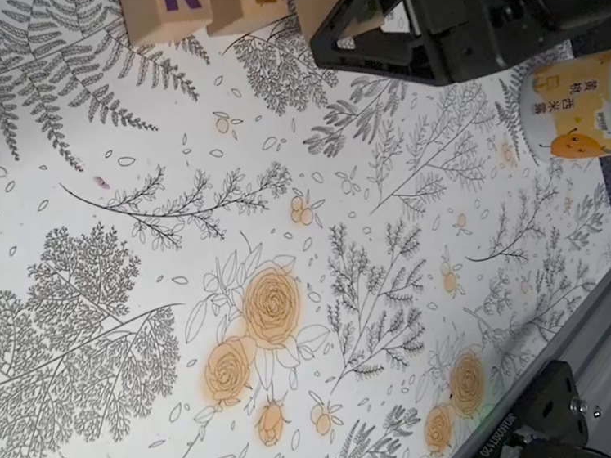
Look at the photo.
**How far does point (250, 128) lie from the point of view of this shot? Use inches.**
Close to 12 in.

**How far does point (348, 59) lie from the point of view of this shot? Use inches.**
Close to 11 in.

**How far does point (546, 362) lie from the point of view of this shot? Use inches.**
Close to 20 in.

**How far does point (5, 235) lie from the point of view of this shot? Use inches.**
Close to 8 in.

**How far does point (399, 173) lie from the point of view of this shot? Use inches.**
Close to 15 in.

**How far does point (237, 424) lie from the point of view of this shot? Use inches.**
Close to 11 in.

